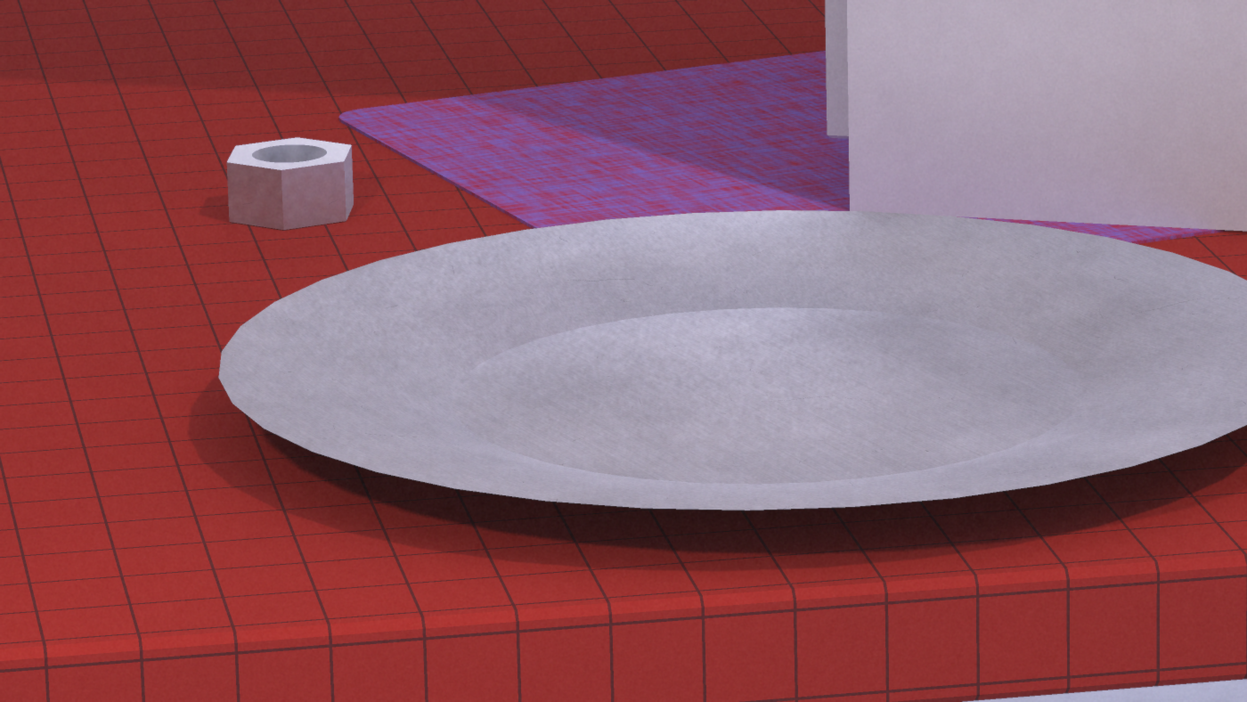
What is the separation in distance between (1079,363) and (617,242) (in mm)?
146

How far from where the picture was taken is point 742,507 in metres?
1.282

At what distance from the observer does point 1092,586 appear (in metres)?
1.287

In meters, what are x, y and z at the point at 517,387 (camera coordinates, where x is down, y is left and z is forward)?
(0.009, 0.026, 1.416)

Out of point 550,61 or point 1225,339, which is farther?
point 550,61

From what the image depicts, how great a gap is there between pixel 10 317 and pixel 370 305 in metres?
0.106

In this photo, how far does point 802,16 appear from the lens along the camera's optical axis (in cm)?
182.9

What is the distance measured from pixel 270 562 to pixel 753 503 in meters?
0.110

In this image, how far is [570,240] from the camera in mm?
1511

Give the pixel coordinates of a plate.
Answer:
(753, 360)

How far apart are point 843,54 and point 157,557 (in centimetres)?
35.7

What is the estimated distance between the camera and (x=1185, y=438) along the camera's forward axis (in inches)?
52.19

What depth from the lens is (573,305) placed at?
4.844 feet

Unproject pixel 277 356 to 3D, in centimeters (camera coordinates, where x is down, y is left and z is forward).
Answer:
(0.1, 8.3, 141.3)

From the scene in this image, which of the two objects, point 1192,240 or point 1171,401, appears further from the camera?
point 1192,240

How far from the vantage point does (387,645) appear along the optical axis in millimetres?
1263

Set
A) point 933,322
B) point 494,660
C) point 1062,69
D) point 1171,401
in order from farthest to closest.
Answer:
point 1062,69 > point 933,322 > point 1171,401 > point 494,660

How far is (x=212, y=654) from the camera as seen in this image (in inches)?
49.48
